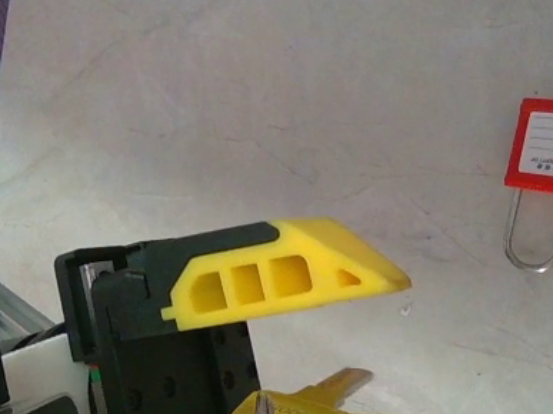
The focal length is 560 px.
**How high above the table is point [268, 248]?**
Its height is 20.6 centimeters.

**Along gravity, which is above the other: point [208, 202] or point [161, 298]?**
Point [161, 298] is higher.

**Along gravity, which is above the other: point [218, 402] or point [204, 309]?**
Point [204, 309] is higher.

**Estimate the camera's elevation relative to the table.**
It's 32.7 centimeters up.

